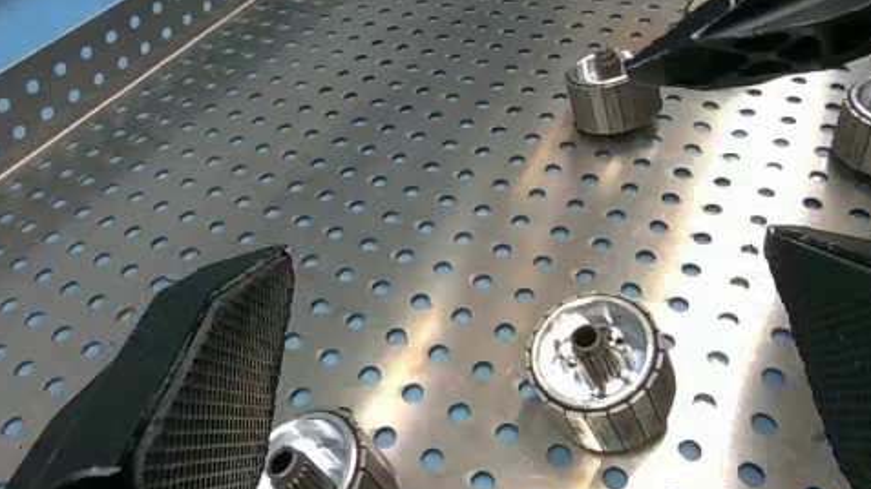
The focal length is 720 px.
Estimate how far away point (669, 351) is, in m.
0.201
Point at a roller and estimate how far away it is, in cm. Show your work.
Pixel: (605, 369)
Edges: (576, 298), (626, 452)
Size in pixels = sqrt((626 - 576)^2 + (452 - 298)^2) = 162 px
True size: about 4.1 cm
Distance from the camera = focal length * true size / size in pixels = 720 * 4.1 / 162 = 18.2 cm
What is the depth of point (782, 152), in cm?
25.9
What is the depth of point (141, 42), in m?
0.343
